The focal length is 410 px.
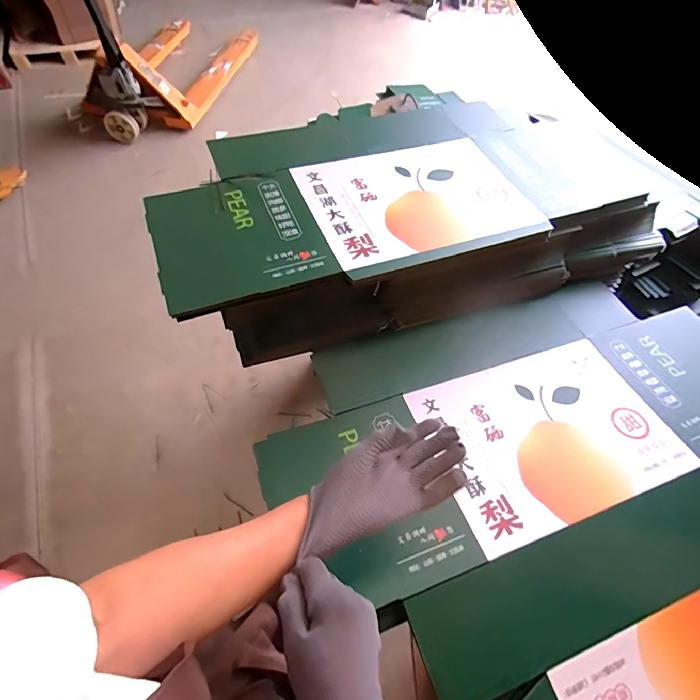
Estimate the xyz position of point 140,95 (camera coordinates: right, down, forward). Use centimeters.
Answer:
(-114.2, -138.7, 221.4)

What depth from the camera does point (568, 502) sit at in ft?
2.05

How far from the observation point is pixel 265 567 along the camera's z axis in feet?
1.22

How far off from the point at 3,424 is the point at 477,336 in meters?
1.72

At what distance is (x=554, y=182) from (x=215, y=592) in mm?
906

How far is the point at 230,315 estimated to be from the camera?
66.0 centimetres

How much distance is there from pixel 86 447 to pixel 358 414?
1223 mm

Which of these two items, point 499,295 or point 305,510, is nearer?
point 305,510

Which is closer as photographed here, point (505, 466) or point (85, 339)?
point (505, 466)

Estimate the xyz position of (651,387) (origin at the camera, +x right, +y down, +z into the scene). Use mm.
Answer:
(568, 70, 765)

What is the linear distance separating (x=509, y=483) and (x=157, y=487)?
116.9 centimetres

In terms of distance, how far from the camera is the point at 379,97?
98.25 inches

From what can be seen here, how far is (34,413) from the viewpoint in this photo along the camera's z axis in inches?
59.89

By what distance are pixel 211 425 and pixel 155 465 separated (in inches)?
8.86

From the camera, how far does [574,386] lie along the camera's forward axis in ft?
2.49

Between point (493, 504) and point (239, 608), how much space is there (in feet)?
1.36

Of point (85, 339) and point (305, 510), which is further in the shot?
point (85, 339)

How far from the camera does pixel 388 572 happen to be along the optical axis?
55.9cm

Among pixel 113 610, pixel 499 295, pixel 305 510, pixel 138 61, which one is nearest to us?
pixel 113 610

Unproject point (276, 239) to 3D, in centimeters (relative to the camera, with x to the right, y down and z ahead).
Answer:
(-12.5, -18.7, 68.9)

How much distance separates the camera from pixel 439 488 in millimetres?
443

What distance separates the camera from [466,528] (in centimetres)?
59.9

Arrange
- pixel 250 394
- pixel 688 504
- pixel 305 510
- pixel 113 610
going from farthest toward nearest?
pixel 250 394
pixel 688 504
pixel 305 510
pixel 113 610
